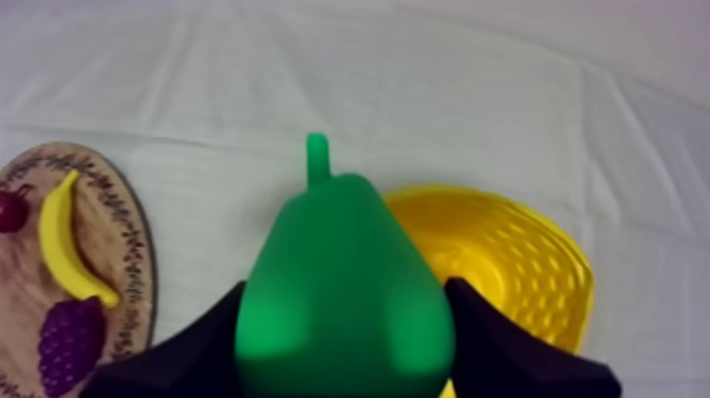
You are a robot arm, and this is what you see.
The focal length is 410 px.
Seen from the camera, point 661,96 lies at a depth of 395 mm.
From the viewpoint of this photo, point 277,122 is 367 mm away.
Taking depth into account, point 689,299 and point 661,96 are 242 mm apart.
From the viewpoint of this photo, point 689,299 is 348 mm away.
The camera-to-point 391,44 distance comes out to 389 mm.
